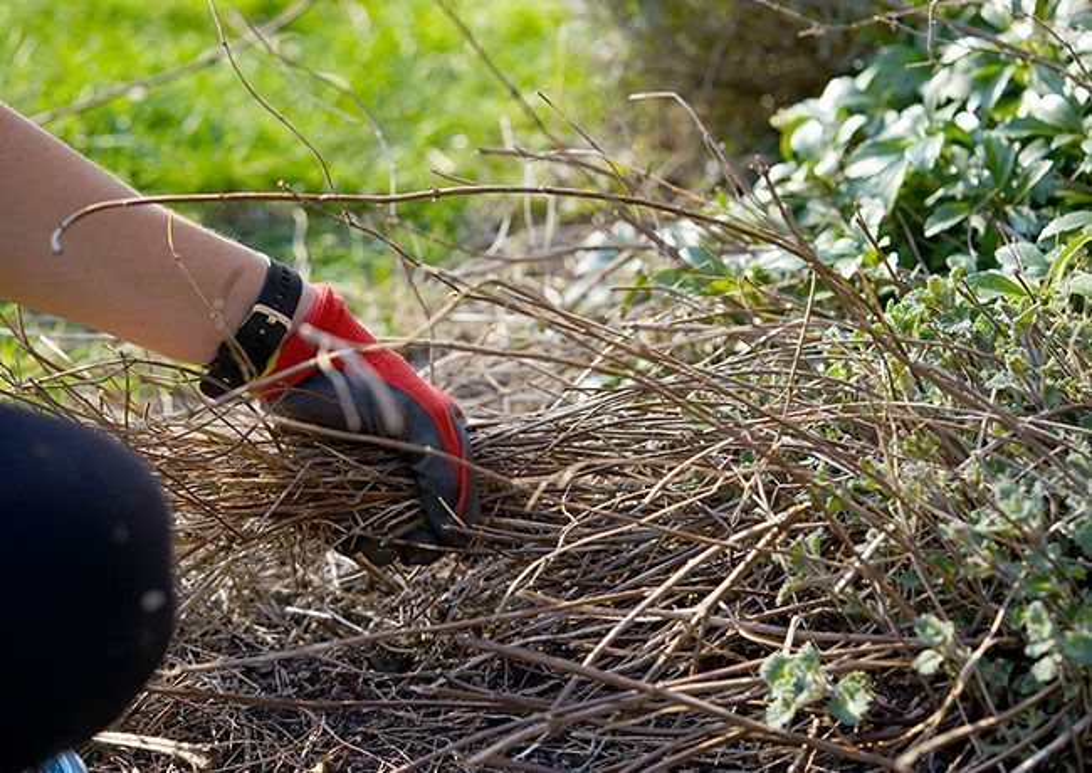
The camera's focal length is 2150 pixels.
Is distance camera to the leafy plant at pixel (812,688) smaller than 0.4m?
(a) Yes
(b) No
b
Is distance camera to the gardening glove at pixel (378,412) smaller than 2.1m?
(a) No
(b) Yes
b
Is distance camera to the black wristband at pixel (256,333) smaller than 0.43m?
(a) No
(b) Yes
a
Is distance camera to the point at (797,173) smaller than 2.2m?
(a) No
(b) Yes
b
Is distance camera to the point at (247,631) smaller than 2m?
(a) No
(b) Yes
b
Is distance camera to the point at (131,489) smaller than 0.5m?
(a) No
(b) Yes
a
